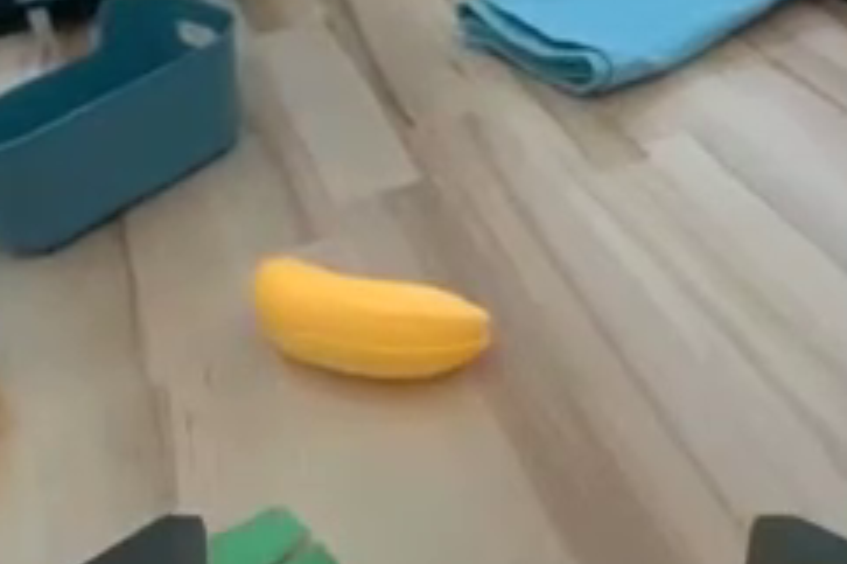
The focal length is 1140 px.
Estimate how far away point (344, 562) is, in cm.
34.8
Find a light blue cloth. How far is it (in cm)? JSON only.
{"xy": [610, 19], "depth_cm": 58.1}
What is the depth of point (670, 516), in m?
0.34
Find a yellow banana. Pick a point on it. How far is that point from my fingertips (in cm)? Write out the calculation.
Where the fingertips would meet: at (495, 552), depth ≈ 10.9 cm
Yellow banana: at (390, 331), depth ≈ 39.3 cm
Ahead = object depth - fingertip depth = 39.3 - 10.9 = 28.4 cm
Right of the fingertips ≈ -0.9 cm
Down from the fingertips ≈ -2.8 cm
Distance = √(ahead² + right² + down²) = √(28.4² + (-0.9)² + (-2.8)²) = 28.6 cm
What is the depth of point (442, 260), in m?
0.46
